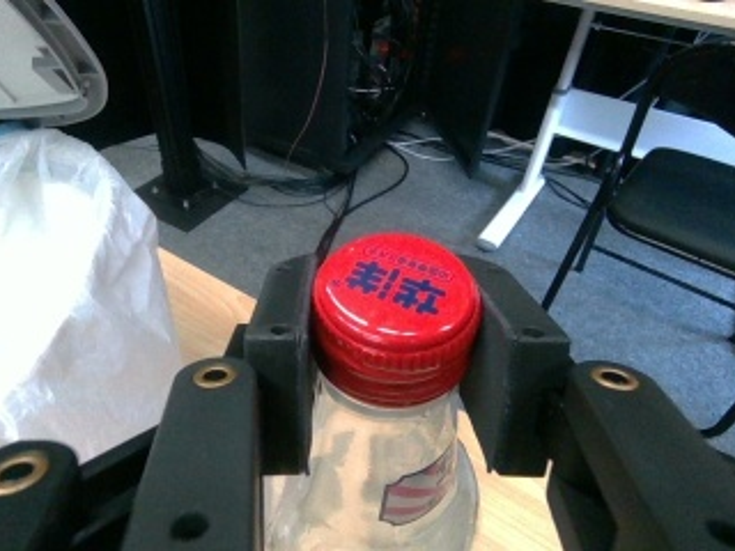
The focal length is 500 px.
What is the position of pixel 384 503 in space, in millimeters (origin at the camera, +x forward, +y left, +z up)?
(94, -3, -43)

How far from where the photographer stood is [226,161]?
168.5 centimetres

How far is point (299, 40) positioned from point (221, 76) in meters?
0.247

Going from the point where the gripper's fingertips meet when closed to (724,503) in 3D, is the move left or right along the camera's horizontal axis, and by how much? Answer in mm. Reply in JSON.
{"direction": "right", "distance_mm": 34}

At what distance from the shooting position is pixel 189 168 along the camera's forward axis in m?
1.603

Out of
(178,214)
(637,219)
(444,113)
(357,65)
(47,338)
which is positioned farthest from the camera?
(444,113)

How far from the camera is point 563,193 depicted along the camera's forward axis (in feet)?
6.005

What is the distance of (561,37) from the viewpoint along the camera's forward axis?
68.26 inches

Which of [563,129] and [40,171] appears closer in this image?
[40,171]

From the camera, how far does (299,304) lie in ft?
0.272

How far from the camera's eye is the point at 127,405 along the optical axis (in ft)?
0.695

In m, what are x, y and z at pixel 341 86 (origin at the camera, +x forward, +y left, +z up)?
(1.490, 0.081, 0.567)

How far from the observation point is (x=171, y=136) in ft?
4.911

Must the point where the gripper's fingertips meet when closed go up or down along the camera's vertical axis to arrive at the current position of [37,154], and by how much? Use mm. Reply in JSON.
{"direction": "up", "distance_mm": 73}

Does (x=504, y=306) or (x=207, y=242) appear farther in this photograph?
(x=207, y=242)

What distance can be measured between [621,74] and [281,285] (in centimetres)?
185.4

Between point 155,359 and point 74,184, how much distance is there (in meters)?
0.114

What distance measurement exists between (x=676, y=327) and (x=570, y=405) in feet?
5.075

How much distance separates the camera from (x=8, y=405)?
154 millimetres

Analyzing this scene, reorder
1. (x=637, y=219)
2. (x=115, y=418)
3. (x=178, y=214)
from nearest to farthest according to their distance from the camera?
1. (x=115, y=418)
2. (x=637, y=219)
3. (x=178, y=214)

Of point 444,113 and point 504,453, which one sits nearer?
point 504,453

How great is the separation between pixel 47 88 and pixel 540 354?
0.857ft

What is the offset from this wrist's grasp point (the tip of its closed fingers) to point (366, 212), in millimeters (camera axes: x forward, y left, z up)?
(1570, 8, 218)

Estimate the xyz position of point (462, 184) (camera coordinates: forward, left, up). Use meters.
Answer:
(1.844, -0.343, 0.330)

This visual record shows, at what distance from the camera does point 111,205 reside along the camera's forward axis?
231 mm

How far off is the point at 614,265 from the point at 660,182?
20.39 inches

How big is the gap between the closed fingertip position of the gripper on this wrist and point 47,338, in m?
0.132
